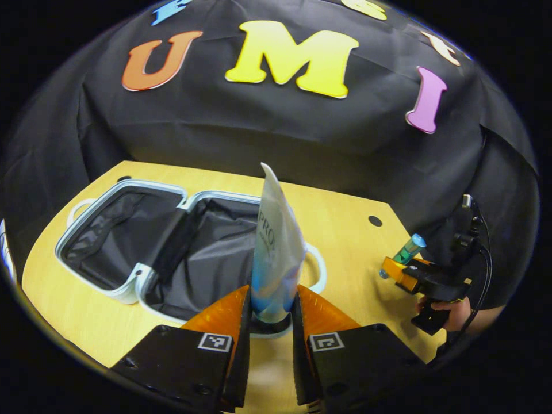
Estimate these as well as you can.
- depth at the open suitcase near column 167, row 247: 26cm
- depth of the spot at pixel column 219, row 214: 41cm
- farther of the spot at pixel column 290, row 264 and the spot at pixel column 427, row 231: the spot at pixel column 427, row 231
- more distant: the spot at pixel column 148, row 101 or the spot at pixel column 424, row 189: the spot at pixel column 424, row 189
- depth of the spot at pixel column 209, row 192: 39cm
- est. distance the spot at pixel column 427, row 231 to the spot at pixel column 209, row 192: 91cm
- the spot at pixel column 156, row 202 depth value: 35cm
